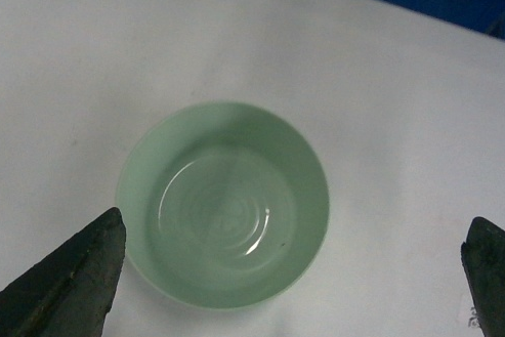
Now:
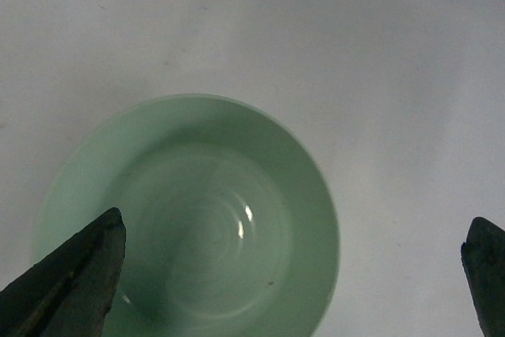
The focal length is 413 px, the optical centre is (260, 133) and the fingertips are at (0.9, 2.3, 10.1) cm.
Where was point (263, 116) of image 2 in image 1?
[270, 116]
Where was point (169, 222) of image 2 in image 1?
[203, 204]
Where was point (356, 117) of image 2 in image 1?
[340, 124]
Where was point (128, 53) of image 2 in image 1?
[165, 88]
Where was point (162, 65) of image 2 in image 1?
[190, 94]
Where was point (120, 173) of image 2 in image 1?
[163, 169]
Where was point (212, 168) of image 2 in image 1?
[232, 163]
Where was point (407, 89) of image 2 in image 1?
[376, 103]
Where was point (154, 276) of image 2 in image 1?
[194, 243]
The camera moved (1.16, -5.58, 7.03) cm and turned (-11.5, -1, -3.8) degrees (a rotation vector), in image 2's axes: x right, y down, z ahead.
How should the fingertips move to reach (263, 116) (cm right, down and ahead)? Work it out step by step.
Match in image 1: (270, 116)
Lens distortion: small
With the camera's turn undone = (270, 116) rotated by (11.5, 1, 3.8) degrees = (282, 32)
Shift in y = 32 − 116 = -84 px
Pixels from centre = 32 − 133 = -101 px
Depth = (focal length × move down − pixels from centre × move ahead) / shift = (413 × (-5.58) − (-101) × 7.03) / (-84) = (-2304.54 − (-710.03)) / (-84) = -1594.51 / (-84) = 19.0 cm
Right of the camera = (x − centre x) × depth / focal length = (263 − 260) × 19.0 / 413 = 0.1 cm
Down from the camera = (y − centre y) × depth / focal length = (116 − 133) × 19.0 / 413 = -0.8 cm
Offset = (right, down, depth) − fingertips = (0.1, -0.8, 19.0) − (0.9, 2.3, 10.1) = (-0.8, -3.1, 8.9) cm
Is that point where the fingertips would close? no
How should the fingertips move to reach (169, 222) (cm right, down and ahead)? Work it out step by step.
Match in image 1: (203, 204)
Lens distortion: small
With the camera's turn undone = (203, 204) rotated by (11.5, 1, 3.8) degrees = (209, 117)
Shift in y = 117 − 222 = -105 px
Pixels from centre = 117 − 133 = -16 px
Depth = (focal length × move down − pixels from centre × move ahead) / shift = (413 × (-5.58) − (-16) × 7.03) / (-105) = (-2304.54 − (-112.48)) / (-105) = -2192.06 / (-105) = 20.9 cm
Right of the camera = (x − centre x) × depth / focal length = (169 − 260) × 20.9 / 413 = -4.6 cm
Down from the camera = (y − centre y) × depth / focal length = (222 − 133) × 20.9 / 413 = 4.5 cm
Offset = (right, down, depth) − fingertips = (-4.6, 4.5, 20.9) − (0.9, 2.3, 10.1) = (-5.5, 2.2, 10.8) cm
Is that point where the fingertips would close? no
